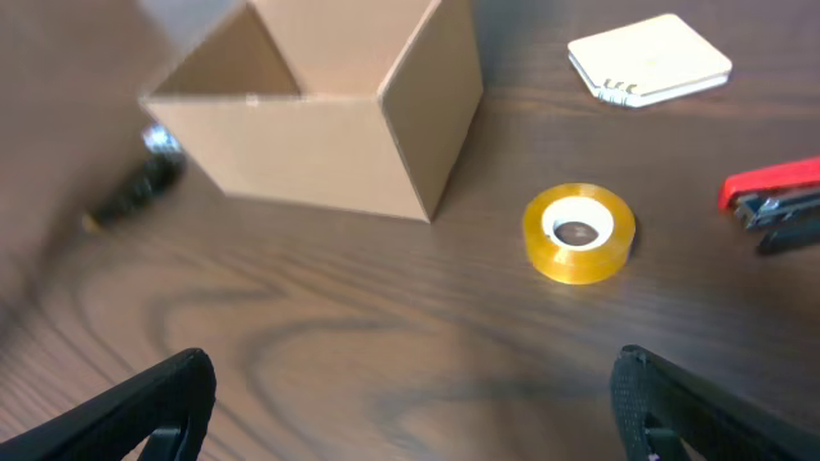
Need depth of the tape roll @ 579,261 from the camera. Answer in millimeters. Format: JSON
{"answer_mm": 209}
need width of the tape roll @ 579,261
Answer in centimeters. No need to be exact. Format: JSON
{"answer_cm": 5}
